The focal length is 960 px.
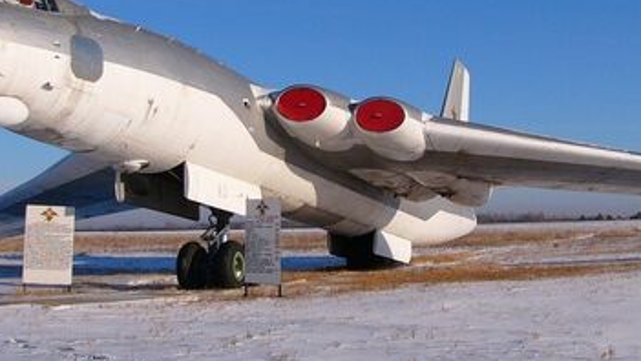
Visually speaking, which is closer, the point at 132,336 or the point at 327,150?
the point at 132,336

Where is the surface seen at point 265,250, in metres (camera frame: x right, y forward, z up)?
(-0.70, 12.22, -0.90)

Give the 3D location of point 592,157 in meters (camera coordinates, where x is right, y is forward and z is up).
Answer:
(4.19, 14.72, 0.35)

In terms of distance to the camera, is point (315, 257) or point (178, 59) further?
point (315, 257)

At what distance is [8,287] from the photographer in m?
15.9

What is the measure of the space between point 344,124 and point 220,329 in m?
5.81

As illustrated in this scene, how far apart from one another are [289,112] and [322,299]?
325 cm

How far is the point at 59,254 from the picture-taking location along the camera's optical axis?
13.5 m

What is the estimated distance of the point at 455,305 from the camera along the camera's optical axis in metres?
9.91

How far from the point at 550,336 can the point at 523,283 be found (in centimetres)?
502

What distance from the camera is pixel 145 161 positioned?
41.1ft

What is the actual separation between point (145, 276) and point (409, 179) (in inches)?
227

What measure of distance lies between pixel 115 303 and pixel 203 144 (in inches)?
99.1

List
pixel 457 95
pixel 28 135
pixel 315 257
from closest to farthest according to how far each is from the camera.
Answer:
pixel 28 135 < pixel 457 95 < pixel 315 257

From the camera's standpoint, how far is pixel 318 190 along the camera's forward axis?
50.1ft

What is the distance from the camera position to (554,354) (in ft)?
21.3

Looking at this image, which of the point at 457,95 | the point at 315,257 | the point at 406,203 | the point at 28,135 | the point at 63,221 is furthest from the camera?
the point at 315,257

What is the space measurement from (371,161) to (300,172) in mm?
1146

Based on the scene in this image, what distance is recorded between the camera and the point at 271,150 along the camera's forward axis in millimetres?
13977

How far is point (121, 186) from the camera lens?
43.3ft

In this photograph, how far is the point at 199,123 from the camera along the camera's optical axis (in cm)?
1261

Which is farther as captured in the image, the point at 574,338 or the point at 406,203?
the point at 406,203

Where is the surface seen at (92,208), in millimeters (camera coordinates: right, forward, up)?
(-4556, 19189, -565)
